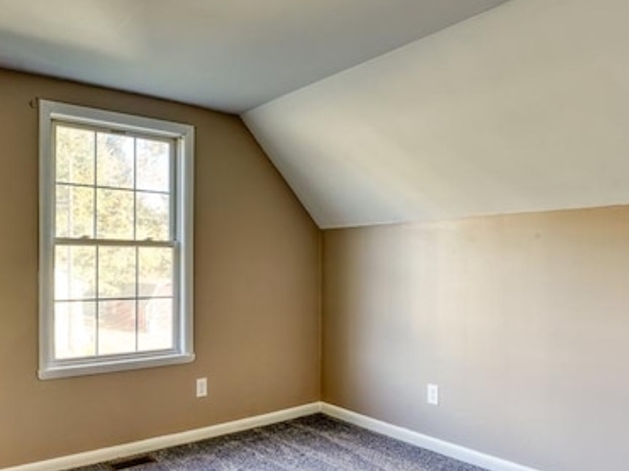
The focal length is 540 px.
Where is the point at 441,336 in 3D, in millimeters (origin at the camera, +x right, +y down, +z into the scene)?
(820, 669, 3634)

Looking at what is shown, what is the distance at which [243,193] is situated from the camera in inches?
156

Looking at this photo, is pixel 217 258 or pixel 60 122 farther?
pixel 217 258

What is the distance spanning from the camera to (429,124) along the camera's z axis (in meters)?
3.07

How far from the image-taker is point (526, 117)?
274cm

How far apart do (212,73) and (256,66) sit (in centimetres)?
28

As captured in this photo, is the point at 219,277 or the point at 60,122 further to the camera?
the point at 219,277

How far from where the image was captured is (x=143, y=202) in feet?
11.5

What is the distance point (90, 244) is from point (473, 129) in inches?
90.2

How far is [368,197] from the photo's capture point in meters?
3.85

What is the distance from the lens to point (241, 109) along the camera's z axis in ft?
12.5

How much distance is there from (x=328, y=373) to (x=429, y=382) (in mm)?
979

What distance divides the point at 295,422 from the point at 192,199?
187 centimetres

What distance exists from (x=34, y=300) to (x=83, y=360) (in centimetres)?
48

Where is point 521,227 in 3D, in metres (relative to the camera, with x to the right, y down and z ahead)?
(1.17, -0.03, 3.28)

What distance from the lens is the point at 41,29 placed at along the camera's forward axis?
2428 mm

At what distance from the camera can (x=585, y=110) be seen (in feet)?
8.41

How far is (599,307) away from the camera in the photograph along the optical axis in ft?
9.69

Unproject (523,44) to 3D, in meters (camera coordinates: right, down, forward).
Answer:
(0.87, -0.80, 2.45)

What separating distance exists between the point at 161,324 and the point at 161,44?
1.80 meters

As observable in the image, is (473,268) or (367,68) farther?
(473,268)
